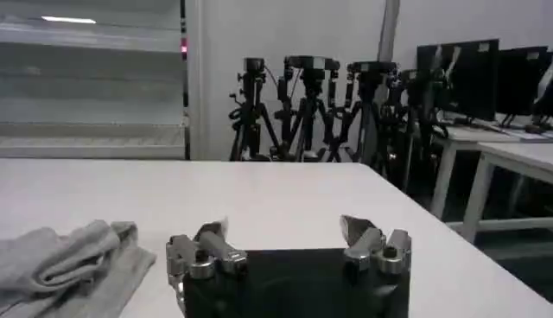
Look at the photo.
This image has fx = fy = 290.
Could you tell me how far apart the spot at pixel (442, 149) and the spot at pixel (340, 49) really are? Just about 80 cm.
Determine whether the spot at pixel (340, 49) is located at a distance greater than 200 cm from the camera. No
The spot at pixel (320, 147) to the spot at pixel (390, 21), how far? Straight line: 92 cm.
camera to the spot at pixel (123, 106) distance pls It's roughly 133 cm from the lens.
